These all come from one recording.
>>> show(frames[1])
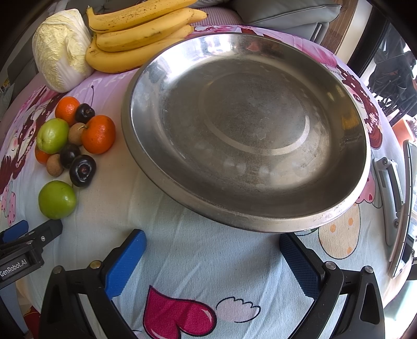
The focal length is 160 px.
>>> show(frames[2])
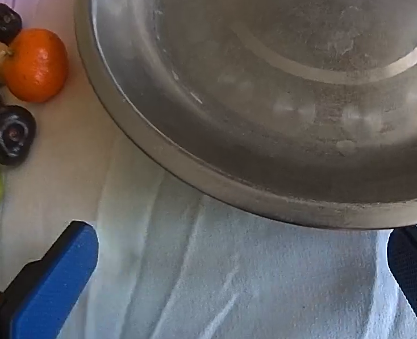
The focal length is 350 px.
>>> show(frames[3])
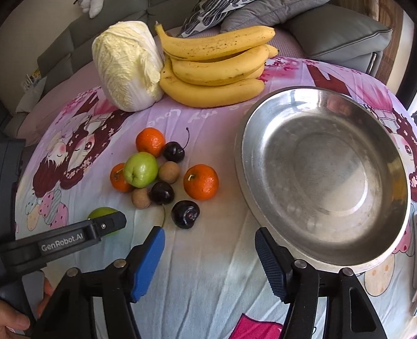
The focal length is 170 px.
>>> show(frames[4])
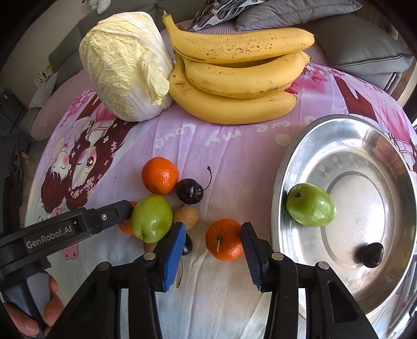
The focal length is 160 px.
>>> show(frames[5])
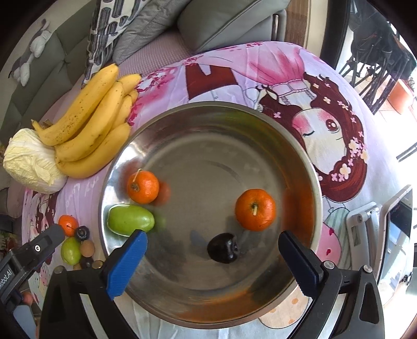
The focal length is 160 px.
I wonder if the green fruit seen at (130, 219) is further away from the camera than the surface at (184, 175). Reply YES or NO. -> NO
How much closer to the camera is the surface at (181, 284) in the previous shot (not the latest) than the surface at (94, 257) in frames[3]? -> 2.8cm
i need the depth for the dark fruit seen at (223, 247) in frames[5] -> approx. 12.7cm
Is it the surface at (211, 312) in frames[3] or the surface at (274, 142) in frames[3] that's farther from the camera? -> the surface at (274, 142) in frames[3]
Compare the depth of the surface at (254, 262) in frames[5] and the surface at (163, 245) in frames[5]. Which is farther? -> the surface at (163, 245) in frames[5]
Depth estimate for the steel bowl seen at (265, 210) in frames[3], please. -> approx. 14.2cm
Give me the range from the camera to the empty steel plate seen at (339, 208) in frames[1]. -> approx. 7.6cm
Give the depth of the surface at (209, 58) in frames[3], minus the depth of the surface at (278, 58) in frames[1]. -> 7.1cm
